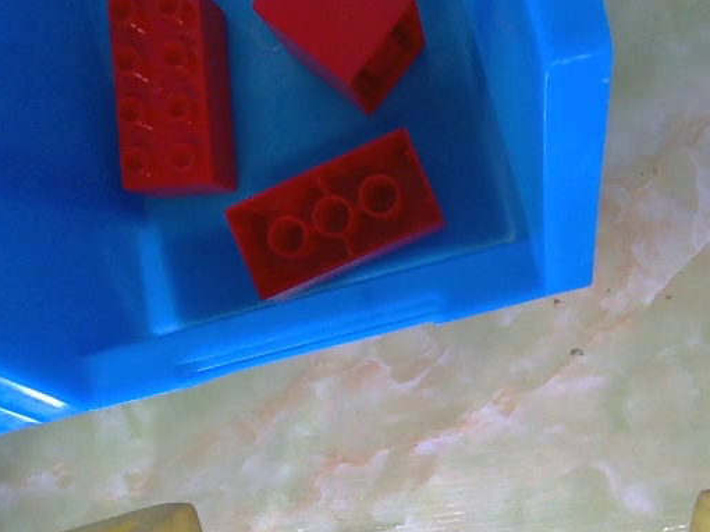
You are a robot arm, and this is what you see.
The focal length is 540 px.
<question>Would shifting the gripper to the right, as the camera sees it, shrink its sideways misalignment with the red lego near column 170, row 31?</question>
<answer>no</answer>
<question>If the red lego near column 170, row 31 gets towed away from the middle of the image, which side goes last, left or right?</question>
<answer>right</answer>
